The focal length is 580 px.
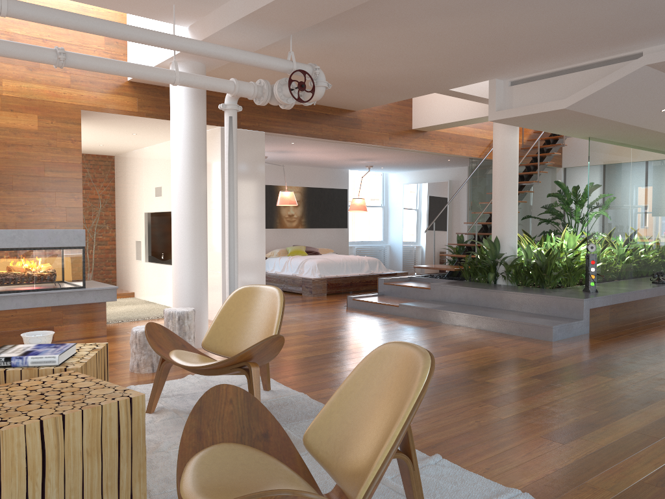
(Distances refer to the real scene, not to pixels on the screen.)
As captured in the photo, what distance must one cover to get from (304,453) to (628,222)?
22.8 ft

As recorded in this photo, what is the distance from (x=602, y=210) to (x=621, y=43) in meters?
3.11

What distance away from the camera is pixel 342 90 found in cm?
671

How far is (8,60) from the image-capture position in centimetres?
524

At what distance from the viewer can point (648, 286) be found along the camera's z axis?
7194 millimetres

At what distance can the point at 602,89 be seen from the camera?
5.32 meters

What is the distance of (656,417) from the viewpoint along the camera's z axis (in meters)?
3.42

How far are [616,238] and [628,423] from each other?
17.1 ft

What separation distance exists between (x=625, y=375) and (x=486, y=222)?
15.8 ft

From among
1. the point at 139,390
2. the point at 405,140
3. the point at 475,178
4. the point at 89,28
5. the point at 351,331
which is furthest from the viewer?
the point at 475,178

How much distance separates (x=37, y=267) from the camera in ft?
17.9

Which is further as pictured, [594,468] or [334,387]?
[334,387]

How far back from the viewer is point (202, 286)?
5.36m

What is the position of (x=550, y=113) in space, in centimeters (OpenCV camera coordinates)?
(220, -137, 581)

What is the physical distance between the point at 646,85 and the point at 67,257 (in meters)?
5.79

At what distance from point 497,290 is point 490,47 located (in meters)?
2.91

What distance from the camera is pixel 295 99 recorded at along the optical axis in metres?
4.83

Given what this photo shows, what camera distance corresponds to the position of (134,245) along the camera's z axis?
29.0 feet

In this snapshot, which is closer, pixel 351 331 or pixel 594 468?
pixel 594 468

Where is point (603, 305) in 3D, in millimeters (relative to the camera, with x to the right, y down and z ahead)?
(2952, 612, 6270)

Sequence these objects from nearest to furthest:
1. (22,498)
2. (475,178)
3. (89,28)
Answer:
1. (22,498)
2. (89,28)
3. (475,178)

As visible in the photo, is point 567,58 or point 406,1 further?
point 567,58

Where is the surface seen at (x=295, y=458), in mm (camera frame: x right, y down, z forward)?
(-132, 740, 2040)
